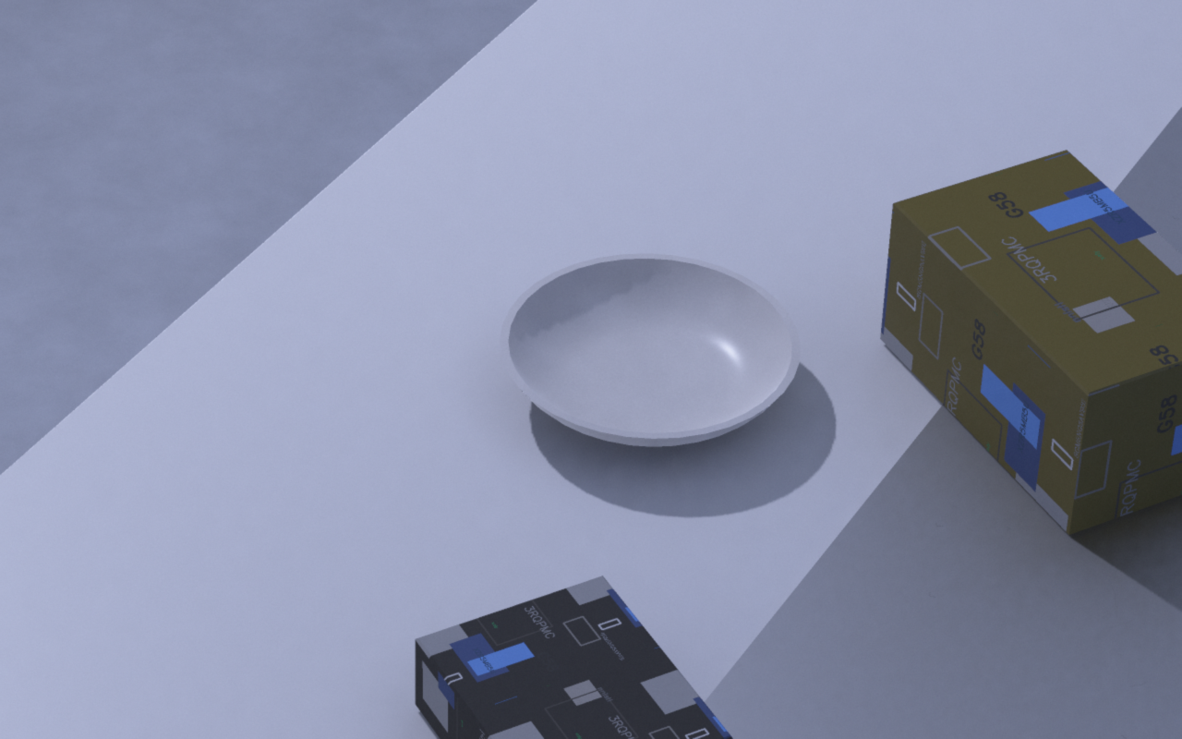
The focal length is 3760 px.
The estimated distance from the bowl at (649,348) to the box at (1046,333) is 0.15 m.
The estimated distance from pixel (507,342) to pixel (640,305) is 0.06 m.
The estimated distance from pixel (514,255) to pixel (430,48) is 1.40 m.
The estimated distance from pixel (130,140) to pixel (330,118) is 0.14 m.
